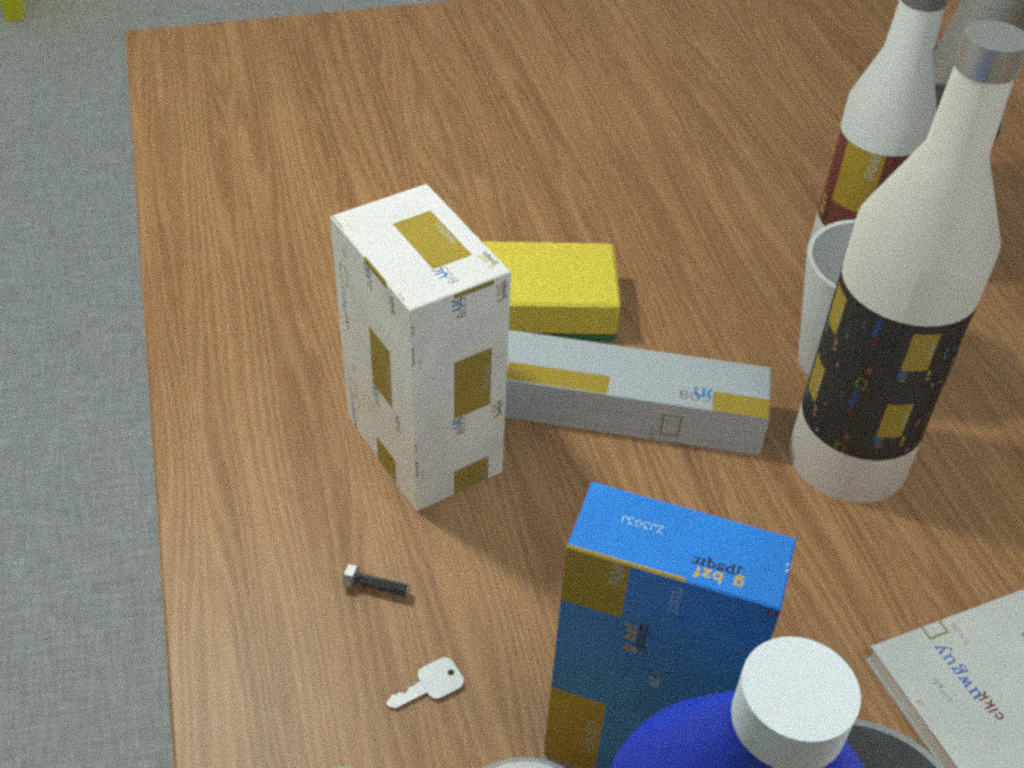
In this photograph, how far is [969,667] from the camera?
2.149 feet

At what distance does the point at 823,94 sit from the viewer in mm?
1092

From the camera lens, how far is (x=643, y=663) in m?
0.538

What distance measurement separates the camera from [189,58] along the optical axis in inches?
43.20

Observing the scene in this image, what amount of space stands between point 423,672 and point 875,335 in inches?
12.18

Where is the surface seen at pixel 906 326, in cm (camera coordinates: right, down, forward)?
(21.3, -3.1, 64.8)

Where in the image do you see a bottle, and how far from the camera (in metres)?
(909, 286), 0.631 metres

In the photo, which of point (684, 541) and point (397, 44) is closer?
point (684, 541)

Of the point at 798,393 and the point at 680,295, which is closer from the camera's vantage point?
the point at 798,393

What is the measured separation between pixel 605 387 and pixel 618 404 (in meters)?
0.014

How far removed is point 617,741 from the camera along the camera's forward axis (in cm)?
59.1

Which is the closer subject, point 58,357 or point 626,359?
point 626,359

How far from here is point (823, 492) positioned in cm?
75.7

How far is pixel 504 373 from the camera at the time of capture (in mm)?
696

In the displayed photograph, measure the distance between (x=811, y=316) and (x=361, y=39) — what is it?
1.823ft

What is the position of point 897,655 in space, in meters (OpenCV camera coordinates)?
(0.212, 0.149, 0.659)

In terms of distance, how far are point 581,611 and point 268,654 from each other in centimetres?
21.9

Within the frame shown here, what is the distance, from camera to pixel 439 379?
667mm
